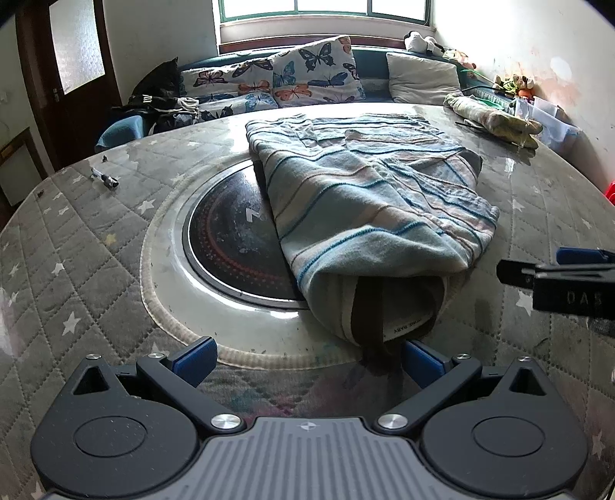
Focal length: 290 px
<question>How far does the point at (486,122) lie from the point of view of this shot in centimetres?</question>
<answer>41.4 cm</answer>
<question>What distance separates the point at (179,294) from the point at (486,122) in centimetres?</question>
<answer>57.0 cm</answer>
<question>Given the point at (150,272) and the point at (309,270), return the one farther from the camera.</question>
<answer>the point at (150,272)</answer>
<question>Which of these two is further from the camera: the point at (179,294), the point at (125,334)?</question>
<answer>the point at (179,294)</answer>
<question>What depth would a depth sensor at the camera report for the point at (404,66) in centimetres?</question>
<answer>156.5 cm</answer>
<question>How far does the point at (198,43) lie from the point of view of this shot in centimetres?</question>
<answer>136.4 cm</answer>
